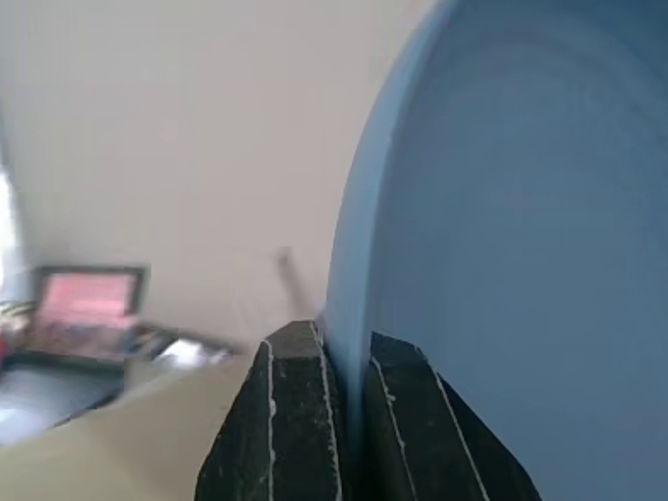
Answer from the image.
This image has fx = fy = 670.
Input: How far away does point [519, 82] sit from the point where this was shot in inches?
Output: ~5.9 inches
Input: Please report the distance between the lens and point [493, 394]. (in inches)
Output: ~5.3 inches
Input: i need the depth for point [478, 192]
(in inches)
Output: ~5.6 inches
Input: I need to know which is nearer the camera, point [422, 238] or point [255, 394].
Output: point [255, 394]
